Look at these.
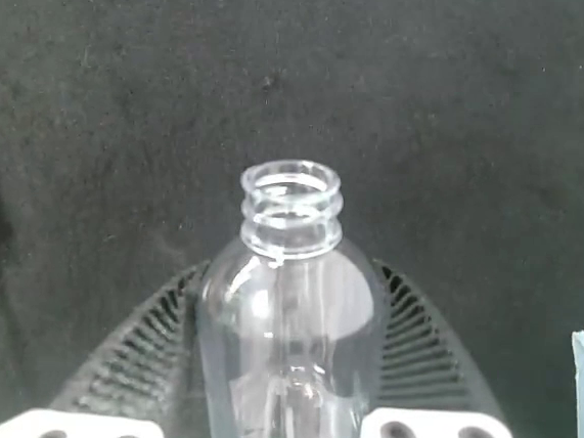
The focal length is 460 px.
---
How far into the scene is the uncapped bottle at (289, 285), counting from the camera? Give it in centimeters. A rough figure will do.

11 cm.

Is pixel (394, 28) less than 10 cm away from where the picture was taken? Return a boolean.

False

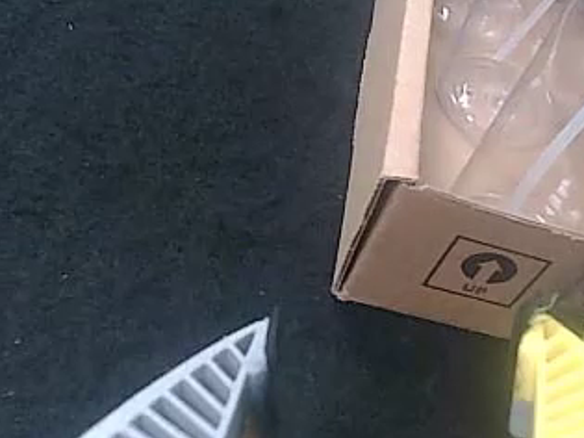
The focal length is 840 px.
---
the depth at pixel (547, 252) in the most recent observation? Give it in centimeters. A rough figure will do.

18 cm.

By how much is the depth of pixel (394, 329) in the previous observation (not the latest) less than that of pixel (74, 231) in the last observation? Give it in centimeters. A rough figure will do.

10 cm.

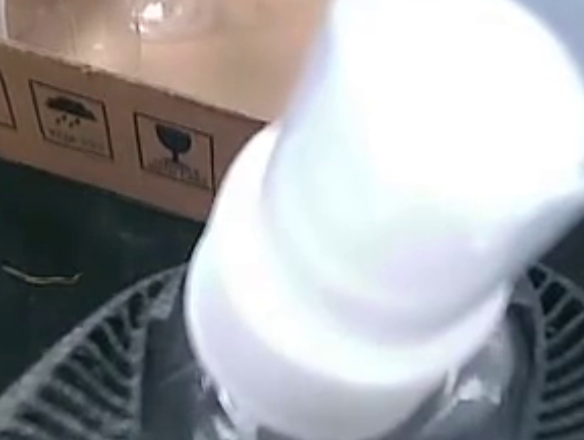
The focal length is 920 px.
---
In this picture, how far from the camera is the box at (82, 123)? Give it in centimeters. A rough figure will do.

25 cm.

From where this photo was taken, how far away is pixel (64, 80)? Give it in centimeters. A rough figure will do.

24 cm.

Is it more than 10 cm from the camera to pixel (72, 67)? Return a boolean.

True

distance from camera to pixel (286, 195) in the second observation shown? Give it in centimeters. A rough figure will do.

22 cm.

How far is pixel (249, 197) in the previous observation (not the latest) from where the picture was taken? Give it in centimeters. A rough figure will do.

22 cm.

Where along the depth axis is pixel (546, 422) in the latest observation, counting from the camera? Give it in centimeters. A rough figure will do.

10 cm.

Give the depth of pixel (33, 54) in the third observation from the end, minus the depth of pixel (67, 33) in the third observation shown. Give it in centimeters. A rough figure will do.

-4 cm.

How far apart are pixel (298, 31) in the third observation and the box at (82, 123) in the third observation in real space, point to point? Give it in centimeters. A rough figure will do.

9 cm.

